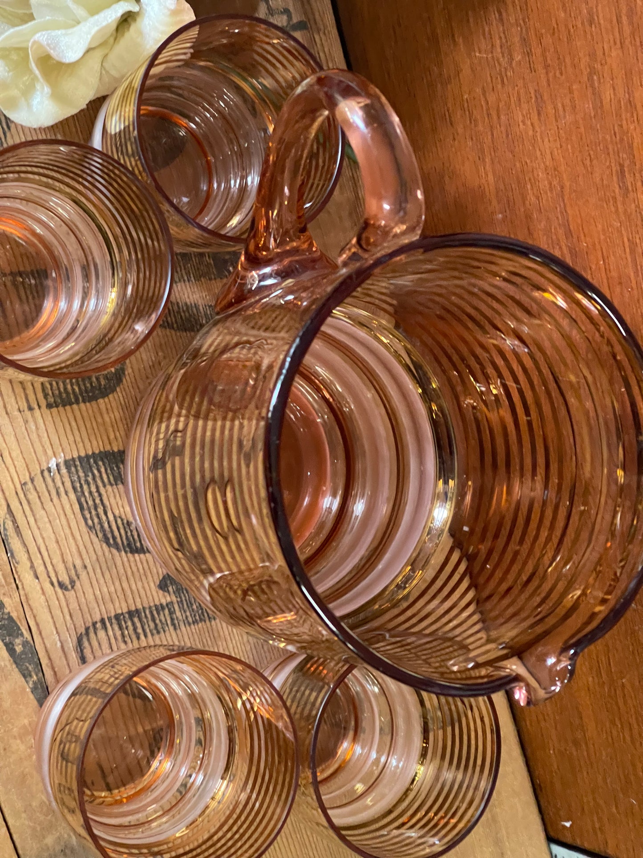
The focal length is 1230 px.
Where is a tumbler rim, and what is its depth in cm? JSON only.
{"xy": [139, 104], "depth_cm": 39.0}
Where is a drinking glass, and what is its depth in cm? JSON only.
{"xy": [212, 125], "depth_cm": 44.3}
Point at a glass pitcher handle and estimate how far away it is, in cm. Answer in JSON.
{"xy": [289, 176], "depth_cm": 33.4}
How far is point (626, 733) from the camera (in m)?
0.444
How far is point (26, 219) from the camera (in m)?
0.408
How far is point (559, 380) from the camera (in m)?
0.357
